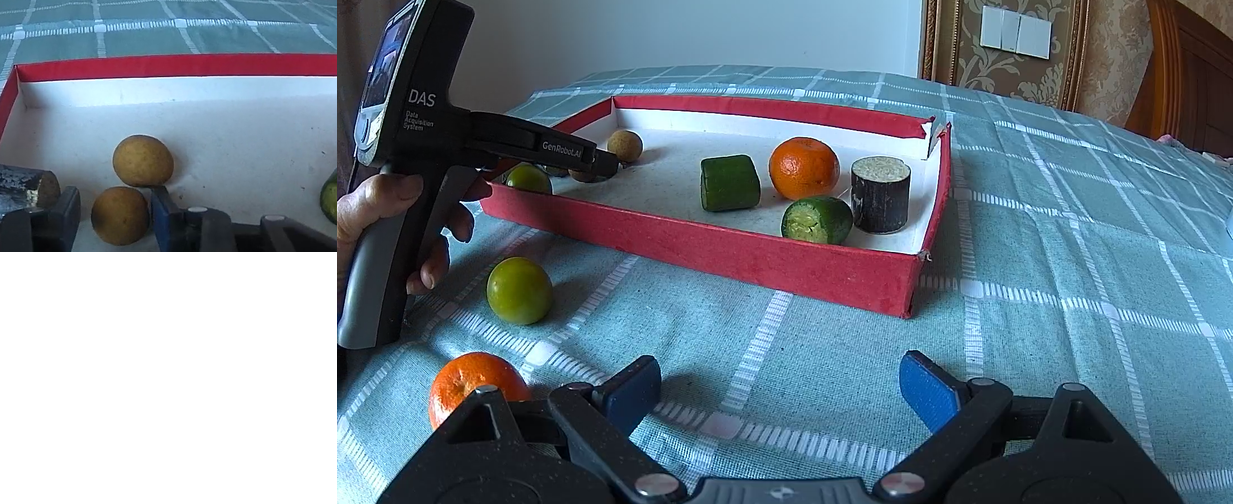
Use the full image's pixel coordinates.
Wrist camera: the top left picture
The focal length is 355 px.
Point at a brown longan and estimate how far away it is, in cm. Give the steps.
Position in the image: (120, 215)
Endpoints: (120, 186), (120, 246)
Span in pixels = 246 − 186 = 60 px
True span ≈ 2.6 cm
Distance from the camera = focal length × true span / span in pixels = 355 × 2.6 / 60 = 15.4 cm
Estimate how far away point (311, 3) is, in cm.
49.4
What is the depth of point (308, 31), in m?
0.393
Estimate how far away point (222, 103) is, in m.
0.248
